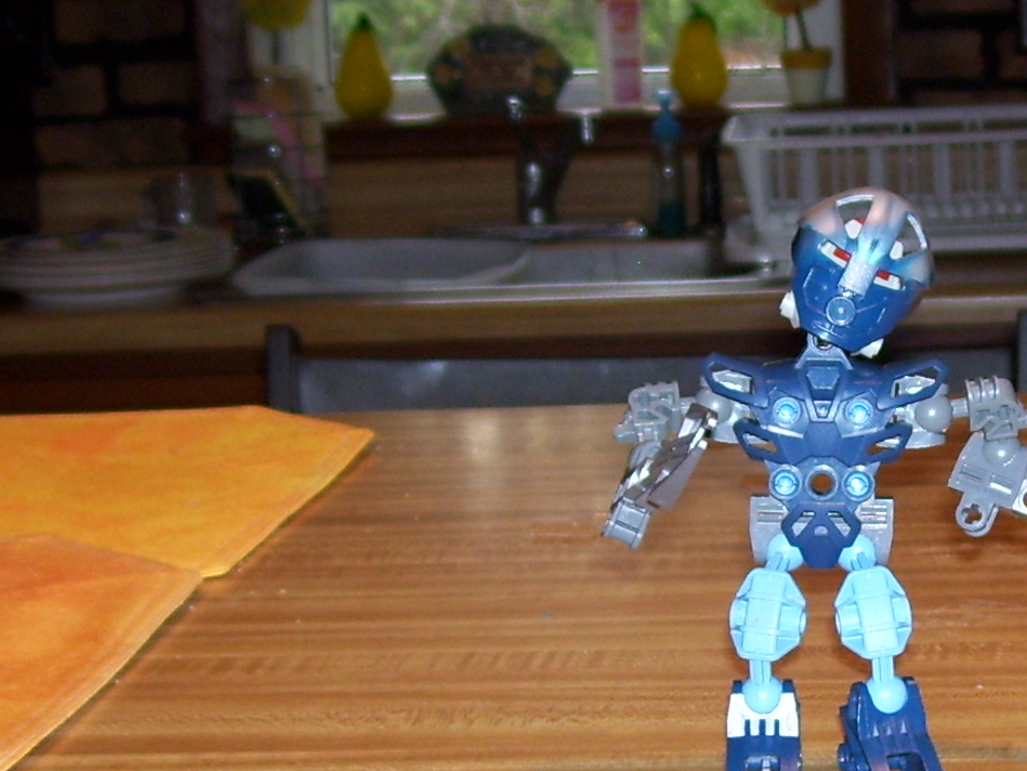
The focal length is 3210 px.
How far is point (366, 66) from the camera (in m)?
3.749
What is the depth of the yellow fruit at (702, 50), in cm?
388.8
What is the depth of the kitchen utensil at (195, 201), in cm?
360.5
